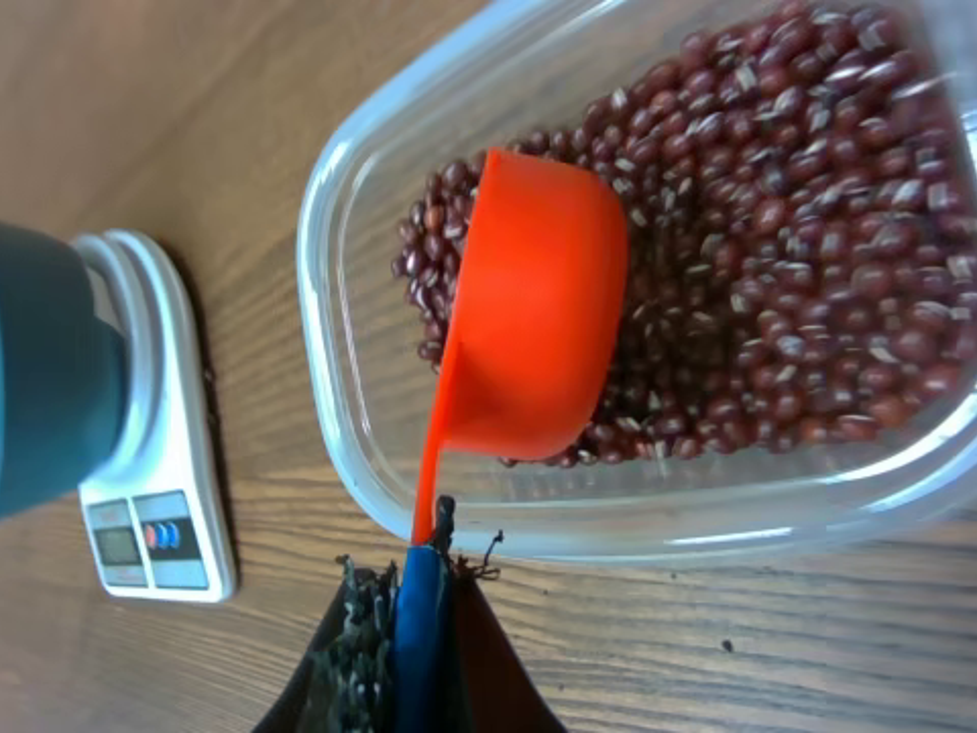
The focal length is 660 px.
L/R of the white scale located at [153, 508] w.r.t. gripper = Left
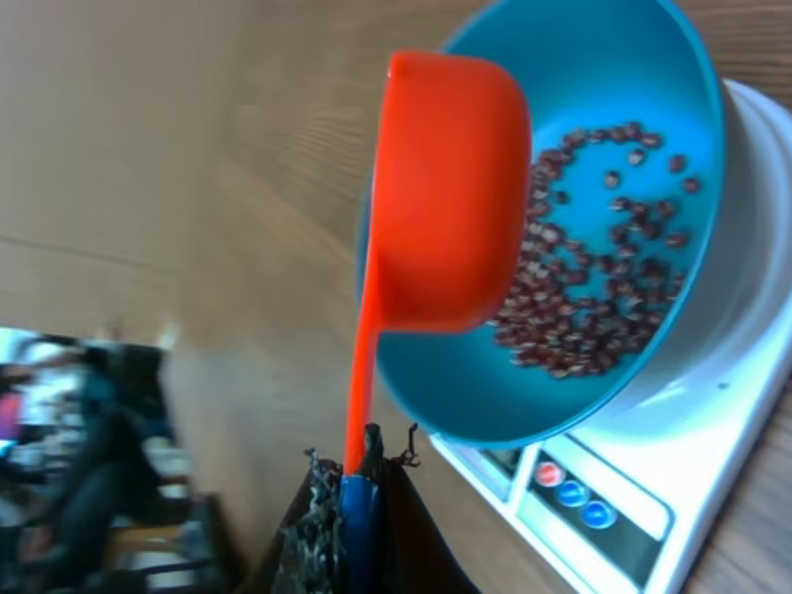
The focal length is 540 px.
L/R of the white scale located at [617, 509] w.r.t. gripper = Right
